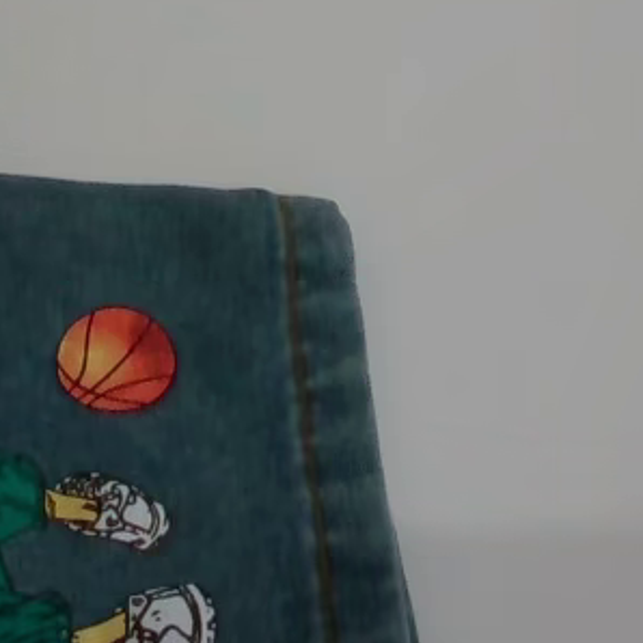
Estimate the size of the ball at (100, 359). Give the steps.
Physical size ~ 2.6 cm
Edges: (59, 359), (175, 359)
Size in the image = 175 - 59 = 116 px
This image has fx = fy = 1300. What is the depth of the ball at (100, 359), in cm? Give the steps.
Depth = focal length * physical size / size in the image = 1300 * 2.6 / 116 = 29.1 cm
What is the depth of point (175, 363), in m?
0.293
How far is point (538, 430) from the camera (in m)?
0.292
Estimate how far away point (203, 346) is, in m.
0.295
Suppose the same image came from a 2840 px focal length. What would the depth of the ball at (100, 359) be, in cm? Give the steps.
Depth = focal length * physical size / size in the image = 2840 * 2.6 / 116 = 63.7 cm
